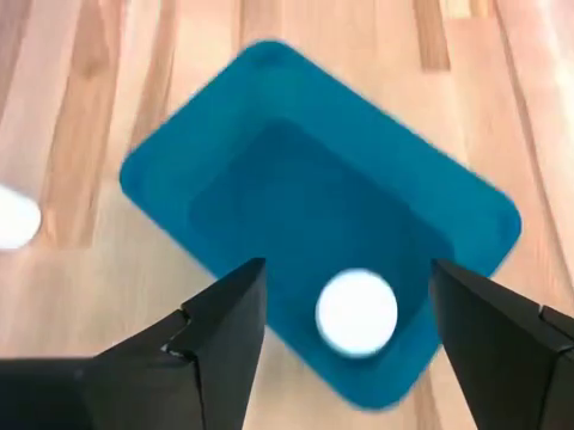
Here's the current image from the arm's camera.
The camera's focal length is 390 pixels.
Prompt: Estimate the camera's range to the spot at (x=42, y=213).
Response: About 290 mm.

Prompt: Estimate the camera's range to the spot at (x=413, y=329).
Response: About 224 mm.

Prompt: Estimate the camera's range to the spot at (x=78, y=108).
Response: About 316 mm.

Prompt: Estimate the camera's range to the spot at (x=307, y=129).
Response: About 285 mm.

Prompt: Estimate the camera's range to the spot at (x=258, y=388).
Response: About 236 mm.

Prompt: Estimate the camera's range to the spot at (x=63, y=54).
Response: About 336 mm.

